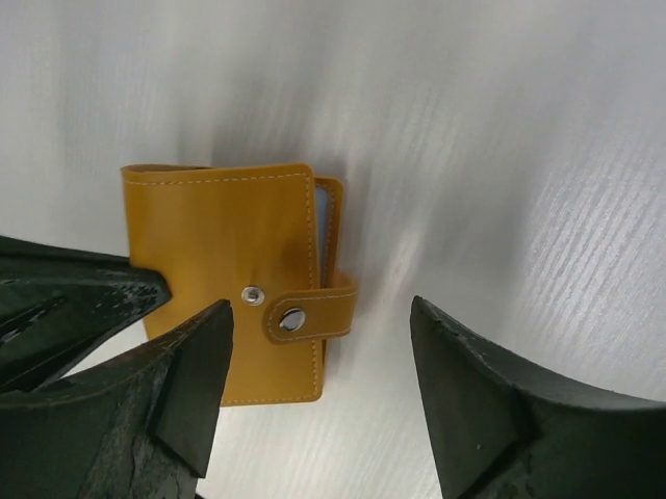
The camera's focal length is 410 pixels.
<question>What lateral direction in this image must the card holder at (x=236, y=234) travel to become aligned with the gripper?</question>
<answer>Right</answer>
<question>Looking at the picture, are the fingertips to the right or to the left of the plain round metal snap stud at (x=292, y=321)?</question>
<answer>Right</answer>
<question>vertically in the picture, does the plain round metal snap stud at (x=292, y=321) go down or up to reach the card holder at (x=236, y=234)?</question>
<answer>Up</answer>
